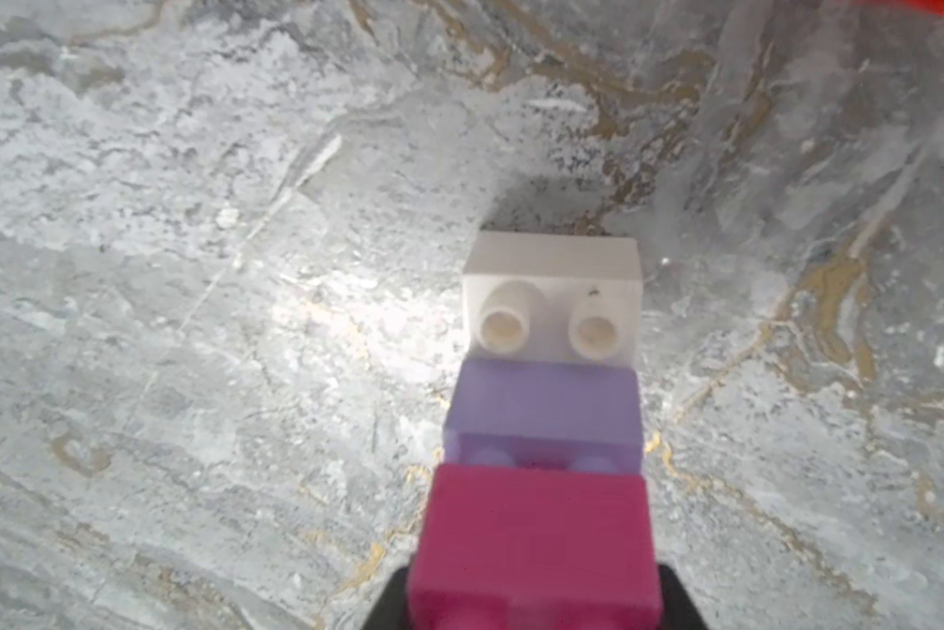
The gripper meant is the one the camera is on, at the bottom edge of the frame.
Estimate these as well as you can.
Where is the lilac brick located at 531,414 left-right relative to the gripper fingers, and how far (centimeters)? Answer: Left: 0.2 cm.
Please report the distance between the fingertips and the pink lego brick located at 531,571. Use centimeters. Answer: 1.9 cm.
Along the approach axis only, how far from the fingertips to the lilac brick located at 531,414 (centimeters)? Answer: 1.7 cm.
